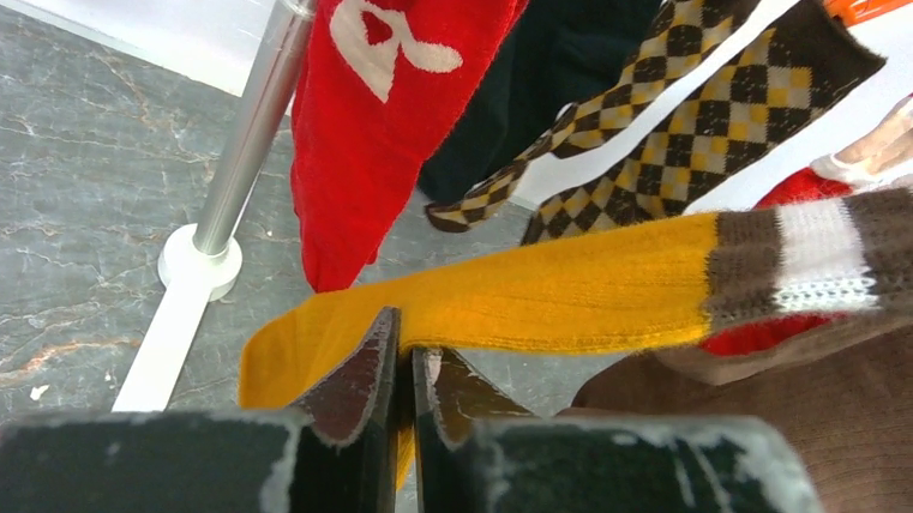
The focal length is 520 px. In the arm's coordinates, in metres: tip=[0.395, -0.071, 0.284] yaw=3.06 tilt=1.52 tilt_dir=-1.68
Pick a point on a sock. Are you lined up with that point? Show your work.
Sock: pixel (413, 23)
Where the gripper would land if lowered straight down: (405, 317)
Error right in the picture ≈ -0.022 m
Error up in the picture ≈ 0.065 m
Picture right, in the arm's axes = (cos(yaw), sin(yaw)) = (cos(3.06), sin(3.06)) = (-0.997, 0.082)
Picture up, in the arm's axes = (-sin(yaw), cos(yaw)) = (-0.082, -0.997)
Move = error right × picture right + error up × picture up = -0.022 × (-0.997, 0.082) + 0.065 × (-0.082, -0.997) = (0.017, -0.067) m
New position = tip + move = (0.395, -0.071) + (0.017, -0.067) = (0.412, -0.138) m
Length of the move = √(0.017² + (-0.067)²) = 0.069 m
Lined up (within 0.02 m)? 0.069 ≥ 0.02, so no
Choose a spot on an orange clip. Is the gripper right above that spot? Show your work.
Orange clip: pixel (854, 12)
Where the gripper would land if lowered straight down: (405, 317)
Error right in the picture ≈ 0.228 m
Error up in the picture ≈ 0.201 m
Picture right, in the arm's axes = (cos(yaw), sin(yaw)) = (cos(3.06), sin(3.06)) = (-0.997, 0.082)
Picture up, in the arm's axes = (-sin(yaw), cos(yaw)) = (-0.082, -0.997)
Move = error right × picture right + error up × picture up = 0.228 × (-0.997, 0.082) + 0.201 × (-0.082, -0.997) = (-0.244, -0.182) m
New position = tip + move = (0.395, -0.071) + (-0.244, -0.182) = (0.151, -0.253) m
Length of the move = √((-0.244)² + (-0.182)²) = 0.304 m
Lined up (within 0.02 m)? 0.304 ≥ 0.02, so no
